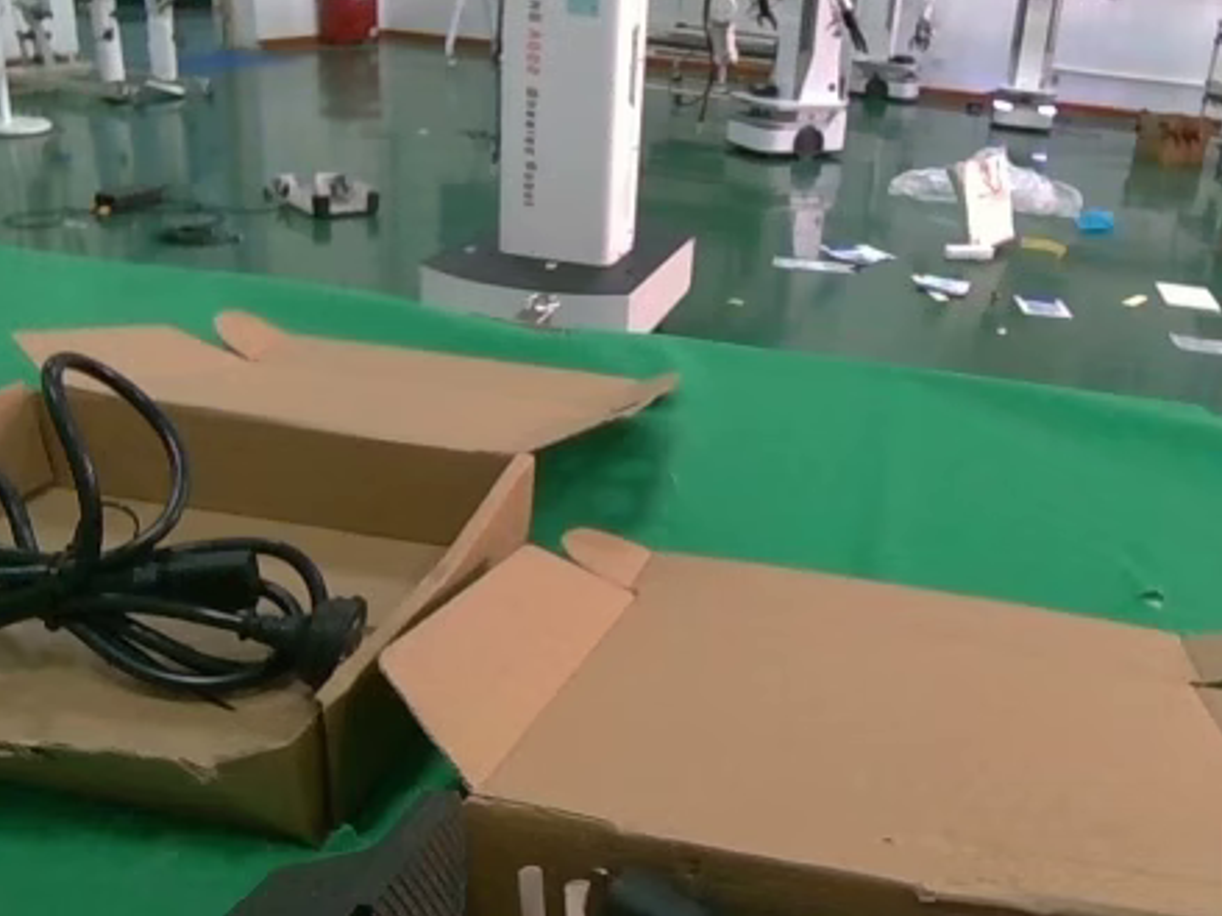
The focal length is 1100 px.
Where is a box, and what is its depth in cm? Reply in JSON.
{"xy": [975, 792], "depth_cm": 33.2}
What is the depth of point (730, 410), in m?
0.681
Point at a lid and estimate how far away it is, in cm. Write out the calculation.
Location: (443, 402)
Edges: (18, 334), (616, 419)
Apparent size = sqrt((616 - 18)^2 + (419 - 334)^2) = 604 px
Physical size: about 30.7 cm
Depth = focal length * physical size / apparent size = 1100 * 30.7 / 604 = 55.9 cm
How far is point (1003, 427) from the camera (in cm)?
69.9
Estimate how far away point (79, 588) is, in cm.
39.0
